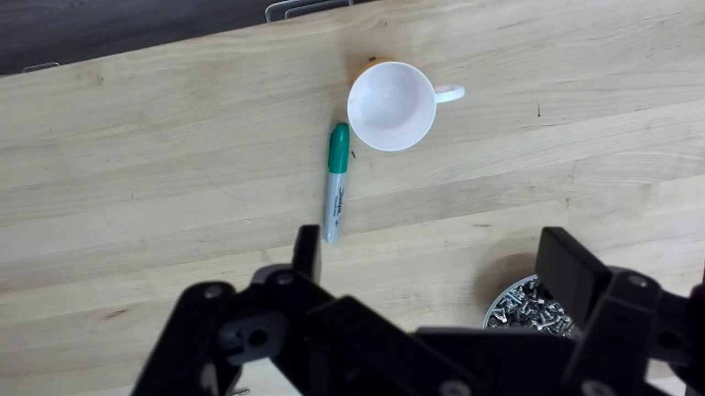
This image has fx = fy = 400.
Query: mug visible? Return JSON.
Result: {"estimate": true}
Query: Is there a marker in this image? Return JSON.
Result: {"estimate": true}
Query: the depth at the surface at (21, 49)? (in millimetres) Return JSON.
Result: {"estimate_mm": 1251}
